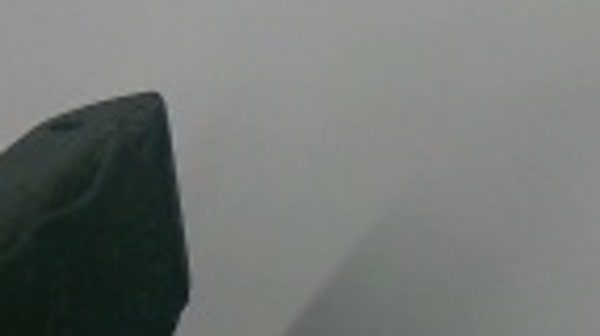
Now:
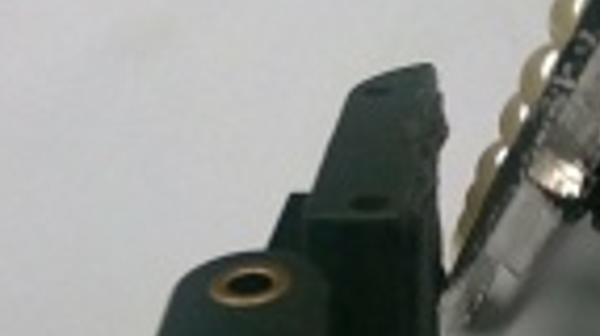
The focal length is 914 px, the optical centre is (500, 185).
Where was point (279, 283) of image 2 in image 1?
on the gripper
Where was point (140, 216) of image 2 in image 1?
out of view
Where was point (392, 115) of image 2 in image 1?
on the gripper
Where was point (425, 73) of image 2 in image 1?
on the gripper
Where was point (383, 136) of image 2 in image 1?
on the gripper
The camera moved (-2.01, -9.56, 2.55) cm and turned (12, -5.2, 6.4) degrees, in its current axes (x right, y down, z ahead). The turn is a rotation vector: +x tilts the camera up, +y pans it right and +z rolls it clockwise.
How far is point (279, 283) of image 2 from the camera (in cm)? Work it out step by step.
Match in image 1: it moves with the camera, so can't triangulate
Depth ≈ 7.5 cm
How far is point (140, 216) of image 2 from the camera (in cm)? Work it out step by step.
Match in image 1: out of view, so can't triangulate
Depth ≈ 20.8 cm
